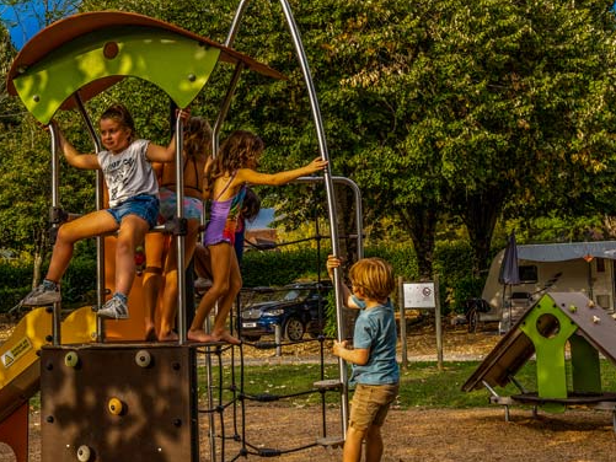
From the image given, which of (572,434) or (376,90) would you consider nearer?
(572,434)

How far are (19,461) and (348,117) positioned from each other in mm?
17590

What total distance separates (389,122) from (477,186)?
144 inches

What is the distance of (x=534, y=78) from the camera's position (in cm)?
2292

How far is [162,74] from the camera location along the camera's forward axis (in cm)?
542

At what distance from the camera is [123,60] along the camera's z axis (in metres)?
5.57

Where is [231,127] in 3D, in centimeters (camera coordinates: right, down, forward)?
(-185, -252, 2285)

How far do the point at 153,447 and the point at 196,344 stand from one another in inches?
23.2

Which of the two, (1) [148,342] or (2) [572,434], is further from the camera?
(2) [572,434]

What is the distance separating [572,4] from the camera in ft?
85.2

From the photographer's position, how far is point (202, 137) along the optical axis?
6466mm

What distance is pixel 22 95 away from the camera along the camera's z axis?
589cm

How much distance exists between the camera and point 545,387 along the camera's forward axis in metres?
10.8

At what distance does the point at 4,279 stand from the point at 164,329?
34799 millimetres

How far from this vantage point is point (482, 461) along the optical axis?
895 cm

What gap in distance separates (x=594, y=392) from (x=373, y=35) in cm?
1246

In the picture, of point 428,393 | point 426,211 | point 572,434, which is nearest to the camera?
point 572,434

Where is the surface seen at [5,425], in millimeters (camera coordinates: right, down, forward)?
(-2020, 1306, 6178)

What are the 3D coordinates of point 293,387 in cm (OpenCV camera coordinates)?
(-24, 246, 1492)

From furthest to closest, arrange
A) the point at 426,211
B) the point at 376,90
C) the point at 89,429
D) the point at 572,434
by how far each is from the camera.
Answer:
the point at 426,211
the point at 376,90
the point at 572,434
the point at 89,429

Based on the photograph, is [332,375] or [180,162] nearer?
[180,162]

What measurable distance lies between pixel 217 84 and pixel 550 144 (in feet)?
27.3

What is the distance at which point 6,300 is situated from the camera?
37.8 m
